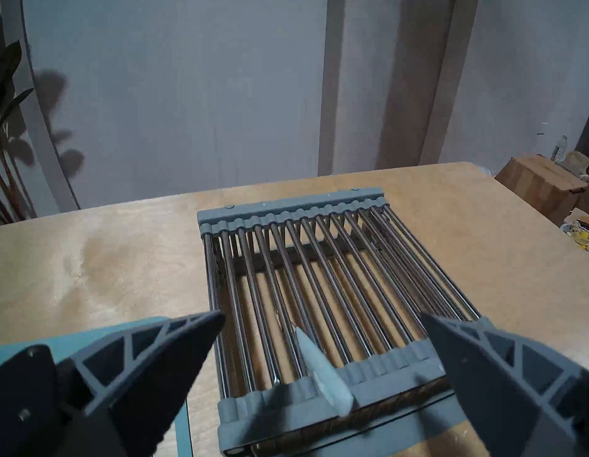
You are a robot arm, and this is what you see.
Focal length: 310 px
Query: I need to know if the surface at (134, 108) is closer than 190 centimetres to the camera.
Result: Yes
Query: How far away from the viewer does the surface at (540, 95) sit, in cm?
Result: Estimated at 170.5 centimetres.
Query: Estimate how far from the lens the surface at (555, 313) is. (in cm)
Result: That's 31.3 centimetres.
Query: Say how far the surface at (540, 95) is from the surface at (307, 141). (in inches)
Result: The distance is about 64.9 inches.
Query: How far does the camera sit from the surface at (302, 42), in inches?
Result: I'd estimate 49.4 inches.
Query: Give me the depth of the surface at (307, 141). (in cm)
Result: The camera is 152.5 centimetres from the surface at (307, 141).
